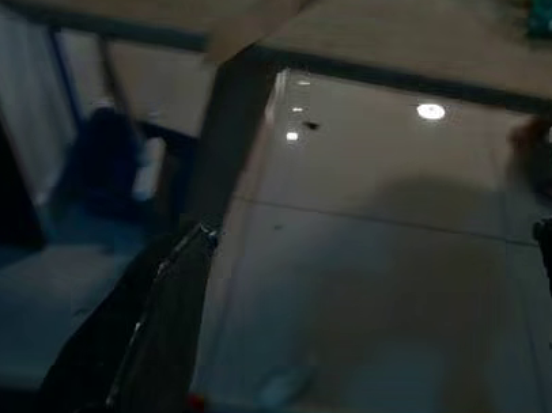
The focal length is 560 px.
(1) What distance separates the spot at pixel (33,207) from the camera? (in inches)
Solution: I'd say 39.0 in.
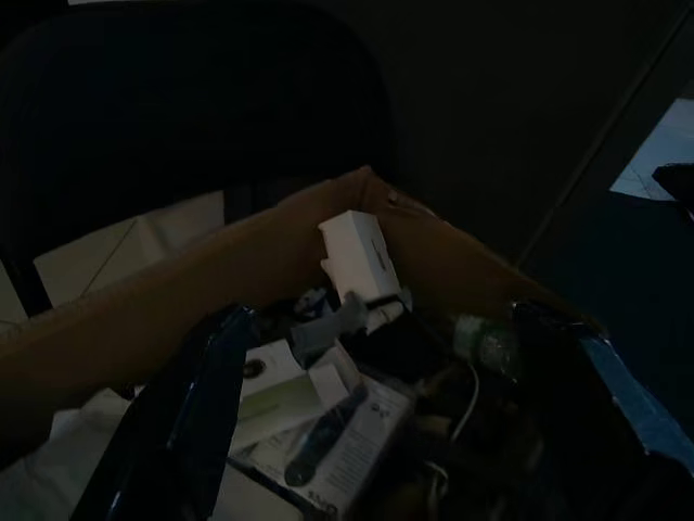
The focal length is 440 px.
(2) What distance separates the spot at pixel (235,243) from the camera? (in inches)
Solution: I'd say 16.1 in.
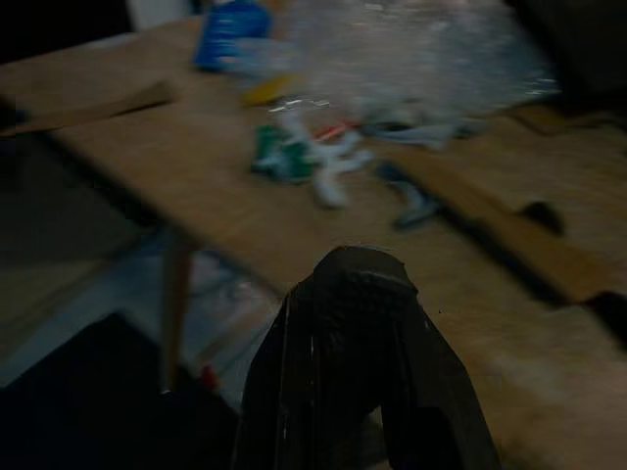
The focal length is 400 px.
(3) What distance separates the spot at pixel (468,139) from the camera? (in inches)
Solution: I'd say 12.3 in.
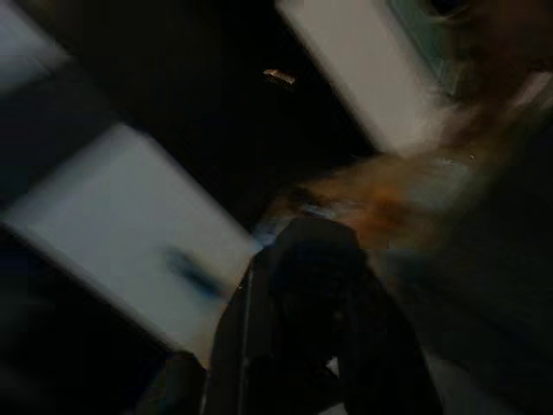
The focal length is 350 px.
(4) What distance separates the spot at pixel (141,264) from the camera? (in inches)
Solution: I'd say 32.2 in.
